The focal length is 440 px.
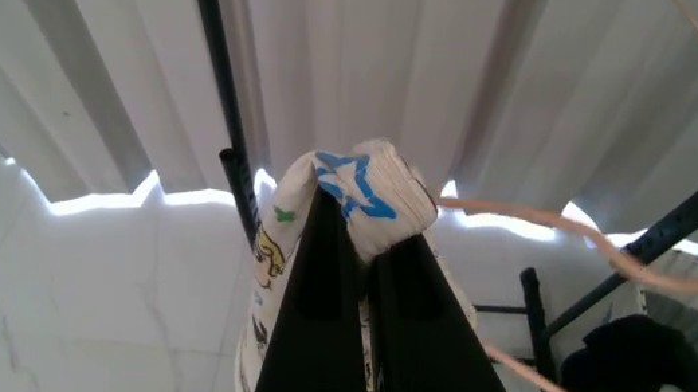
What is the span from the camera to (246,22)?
3.043 ft

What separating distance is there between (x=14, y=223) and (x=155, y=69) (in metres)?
0.80

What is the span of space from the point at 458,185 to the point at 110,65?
3.171 feet

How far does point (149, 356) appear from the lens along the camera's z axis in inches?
45.74

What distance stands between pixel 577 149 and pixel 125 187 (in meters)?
1.29

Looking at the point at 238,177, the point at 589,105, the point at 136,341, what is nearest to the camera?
the point at 238,177

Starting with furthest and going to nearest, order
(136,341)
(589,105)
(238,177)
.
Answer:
(136,341)
(589,105)
(238,177)

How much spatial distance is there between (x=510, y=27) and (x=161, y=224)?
3.680 ft

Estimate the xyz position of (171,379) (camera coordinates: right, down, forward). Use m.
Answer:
(-0.478, 0.492, 1.135)

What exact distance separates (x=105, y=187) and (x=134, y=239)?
0.19 meters

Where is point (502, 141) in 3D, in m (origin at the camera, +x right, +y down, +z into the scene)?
(0.372, -0.132, 1.105)

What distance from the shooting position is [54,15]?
2.945 feet

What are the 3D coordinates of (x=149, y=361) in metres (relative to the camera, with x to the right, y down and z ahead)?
(-0.546, 0.454, 1.153)

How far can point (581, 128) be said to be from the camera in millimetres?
1050

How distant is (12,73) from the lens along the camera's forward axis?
3.207 ft

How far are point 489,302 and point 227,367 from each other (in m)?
0.76

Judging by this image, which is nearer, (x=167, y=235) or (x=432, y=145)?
(x=432, y=145)

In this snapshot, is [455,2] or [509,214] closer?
[455,2]

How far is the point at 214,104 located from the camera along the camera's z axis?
1.08 metres

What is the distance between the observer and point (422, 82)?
0.98 m

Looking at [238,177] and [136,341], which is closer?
[238,177]

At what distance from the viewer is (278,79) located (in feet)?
3.37

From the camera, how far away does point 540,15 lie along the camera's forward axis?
856 millimetres
